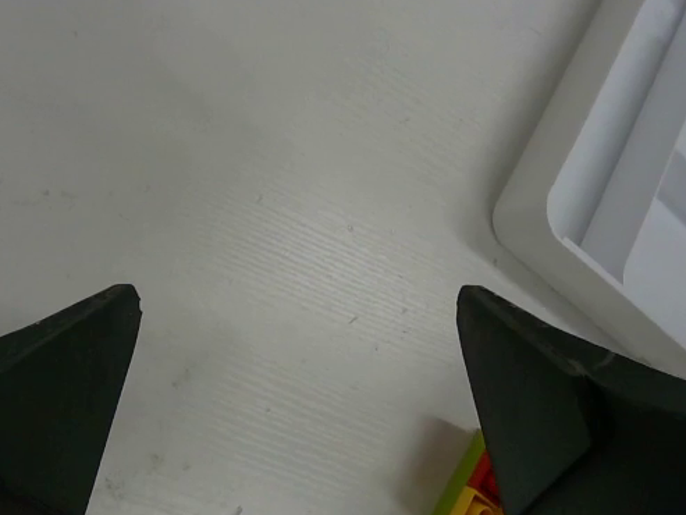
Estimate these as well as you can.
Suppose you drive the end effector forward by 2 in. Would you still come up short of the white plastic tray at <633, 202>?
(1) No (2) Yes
2
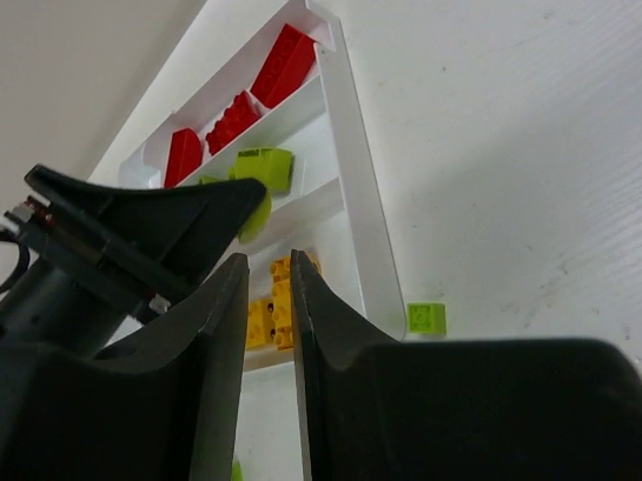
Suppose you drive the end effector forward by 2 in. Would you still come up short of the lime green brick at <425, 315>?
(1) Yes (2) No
2
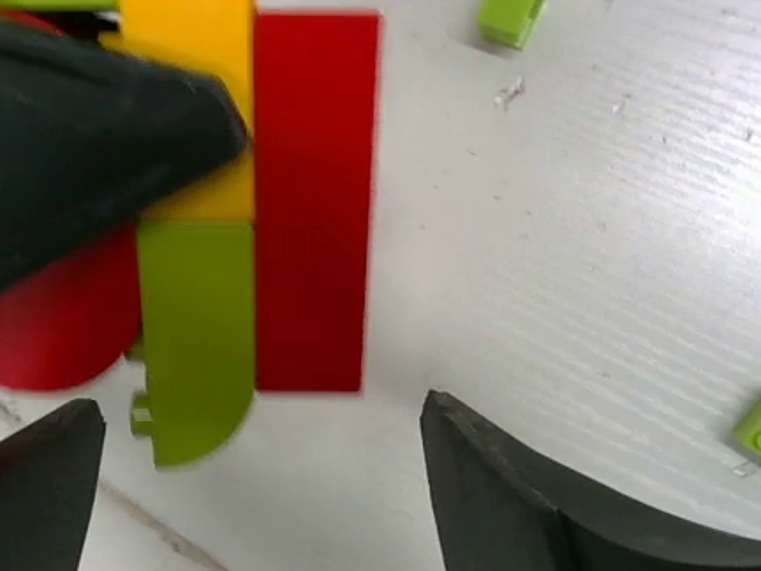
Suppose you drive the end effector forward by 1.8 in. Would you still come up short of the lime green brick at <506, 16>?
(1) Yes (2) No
1
